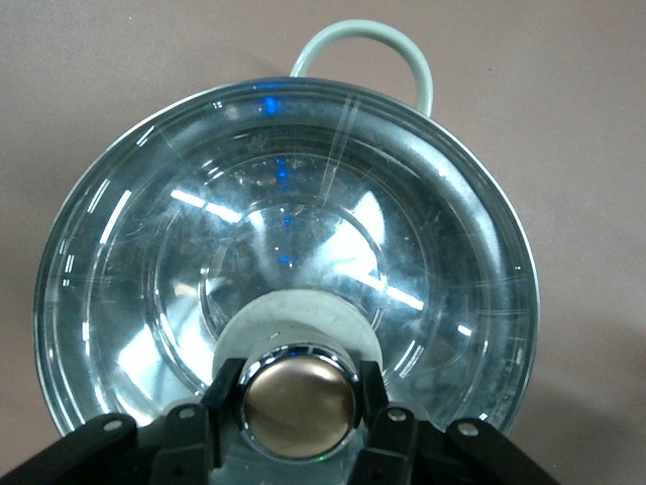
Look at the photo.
1. Scanning the photo from top to bottom, which of the tan knob or the lid would you reach first?
The lid
2. For which would a laser rangefinder at the camera measure a longer light flight time: the lid or the tan knob?
The lid
